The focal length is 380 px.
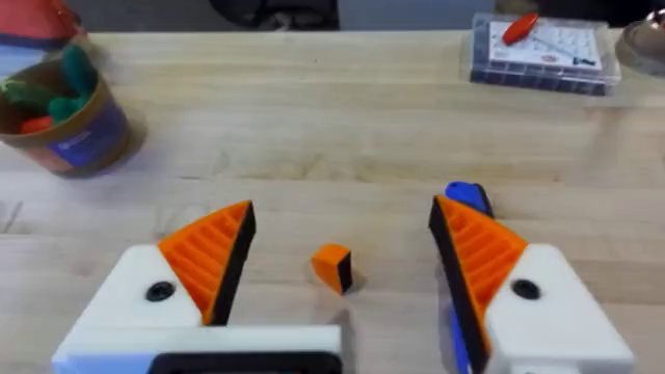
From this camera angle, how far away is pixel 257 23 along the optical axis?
1.55 meters

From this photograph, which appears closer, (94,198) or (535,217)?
(535,217)

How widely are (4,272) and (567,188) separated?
0.67 metres

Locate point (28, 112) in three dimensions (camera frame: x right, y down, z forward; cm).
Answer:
(-39.6, -8.9, 48.6)

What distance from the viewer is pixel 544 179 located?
464 millimetres

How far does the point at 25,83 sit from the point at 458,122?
55.6 centimetres

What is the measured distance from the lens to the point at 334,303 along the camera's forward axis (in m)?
0.40

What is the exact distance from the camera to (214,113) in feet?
1.83

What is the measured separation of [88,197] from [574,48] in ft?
2.27

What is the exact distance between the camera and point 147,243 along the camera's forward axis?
448mm

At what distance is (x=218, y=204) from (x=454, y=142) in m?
0.31

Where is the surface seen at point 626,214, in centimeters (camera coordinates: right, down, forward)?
(32.9, 3.7, 43.1)

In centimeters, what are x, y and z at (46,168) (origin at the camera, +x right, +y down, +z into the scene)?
(-39.8, -1.8, 51.9)

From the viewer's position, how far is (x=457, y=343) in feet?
1.12

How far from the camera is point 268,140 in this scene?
524mm

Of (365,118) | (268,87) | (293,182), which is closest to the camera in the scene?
(293,182)

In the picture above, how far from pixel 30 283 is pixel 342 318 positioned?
1.164 feet

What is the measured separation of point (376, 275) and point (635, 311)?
0.840 feet

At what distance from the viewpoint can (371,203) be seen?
0.46m

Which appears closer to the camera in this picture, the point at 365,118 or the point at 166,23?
the point at 365,118

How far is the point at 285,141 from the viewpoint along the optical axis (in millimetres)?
521

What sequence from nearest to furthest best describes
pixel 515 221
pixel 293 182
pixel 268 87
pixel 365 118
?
pixel 515 221 → pixel 293 182 → pixel 365 118 → pixel 268 87
